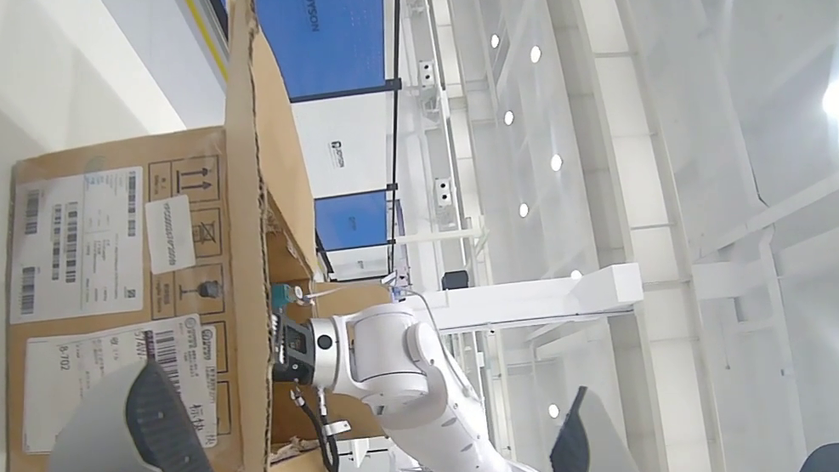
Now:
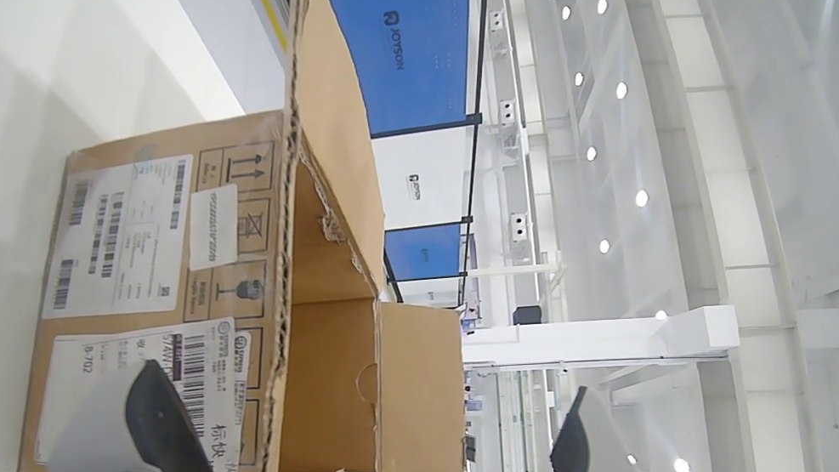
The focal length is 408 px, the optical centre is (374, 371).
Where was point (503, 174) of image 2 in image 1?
[426, 138]
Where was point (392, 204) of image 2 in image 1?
[316, 172]
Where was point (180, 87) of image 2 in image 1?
[105, 81]
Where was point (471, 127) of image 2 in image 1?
[391, 93]
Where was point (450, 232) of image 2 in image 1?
[376, 199]
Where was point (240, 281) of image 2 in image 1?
[200, 282]
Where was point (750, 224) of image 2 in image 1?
[651, 186]
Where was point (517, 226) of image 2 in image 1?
[441, 191]
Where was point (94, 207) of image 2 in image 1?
[49, 217]
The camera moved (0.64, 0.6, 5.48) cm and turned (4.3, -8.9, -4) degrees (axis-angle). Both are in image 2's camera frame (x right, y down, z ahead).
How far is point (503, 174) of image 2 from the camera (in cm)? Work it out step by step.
Match in image 1: (426, 138)
Lens distortion: small
Corrected for the turn = (426, 138) rotated by (-4.3, 8.9, 4) degrees = (504, 176)
Parallax in y = 176 − 174 = 2 px, too small to triangulate
Depth by eye ≈ 586.4 cm
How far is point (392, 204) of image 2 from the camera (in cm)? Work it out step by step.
Match in image 1: (316, 172)
Lens distortion: small
Corrected for the turn = (316, 172) rotated by (-4.3, 8.9, 4) degrees = (393, 209)
Parallax in y = 209 − 204 = 5 px, too small to triangulate
Depth by eye ≈ 388.3 cm
